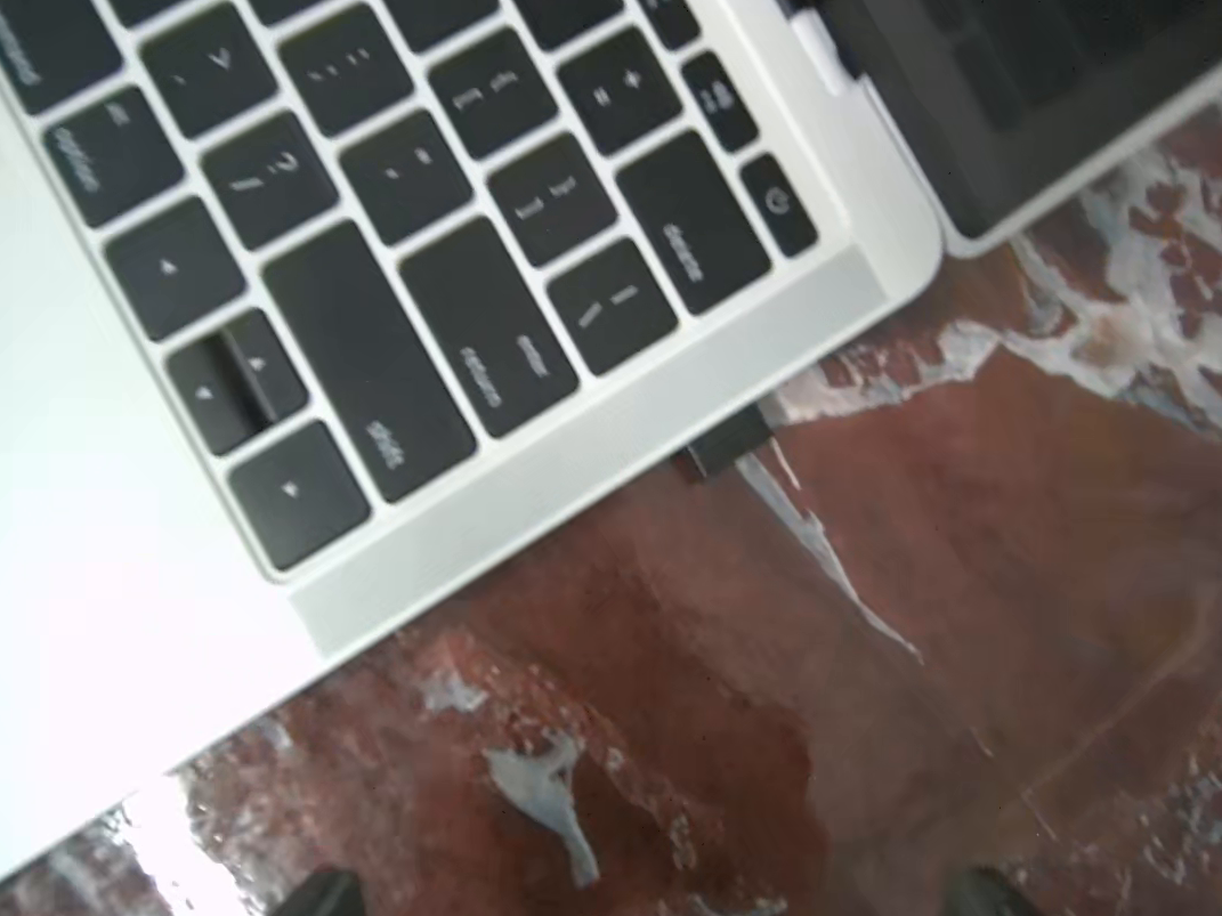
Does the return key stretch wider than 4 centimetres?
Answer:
No
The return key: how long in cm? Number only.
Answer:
3.0
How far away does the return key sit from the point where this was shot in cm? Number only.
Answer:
12.3
